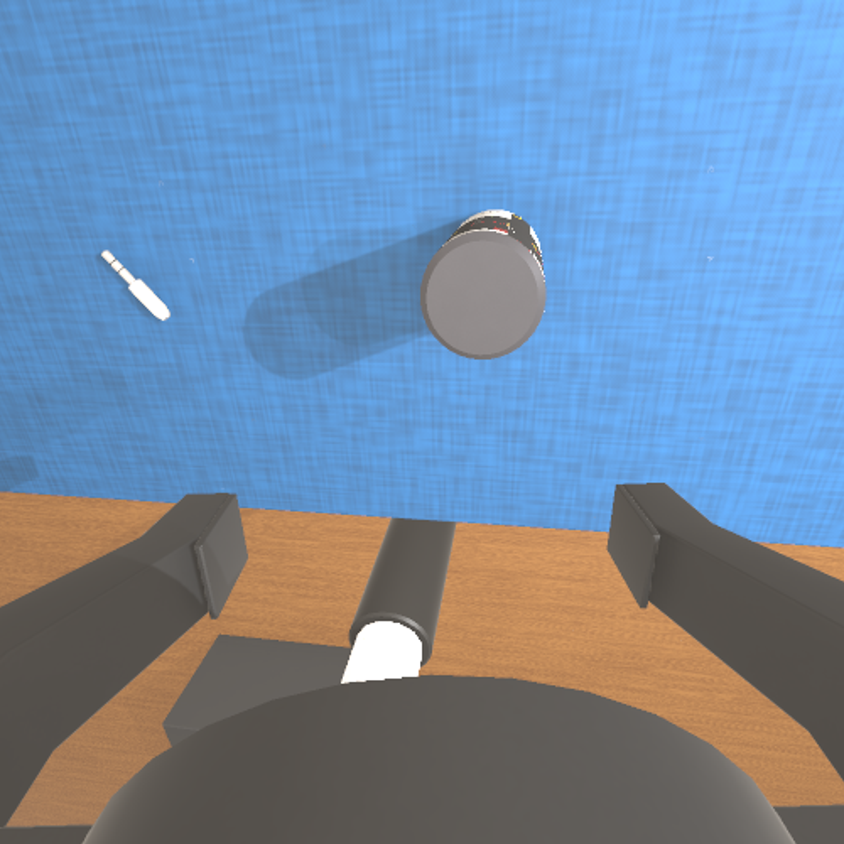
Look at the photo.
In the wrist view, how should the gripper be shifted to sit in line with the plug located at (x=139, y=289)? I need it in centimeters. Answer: 22.1 centimetres left, then 1.2 centimetres up
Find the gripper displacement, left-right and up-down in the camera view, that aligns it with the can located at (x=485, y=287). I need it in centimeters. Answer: 3.2 centimetres right, then 3.0 centimetres up
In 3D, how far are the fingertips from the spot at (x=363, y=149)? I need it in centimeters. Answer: 33.5 centimetres
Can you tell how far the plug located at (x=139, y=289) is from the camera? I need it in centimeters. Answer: 42.9 centimetres
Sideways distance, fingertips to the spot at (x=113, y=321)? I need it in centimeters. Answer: 25.7 centimetres left
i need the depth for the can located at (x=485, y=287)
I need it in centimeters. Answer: 28.2 centimetres
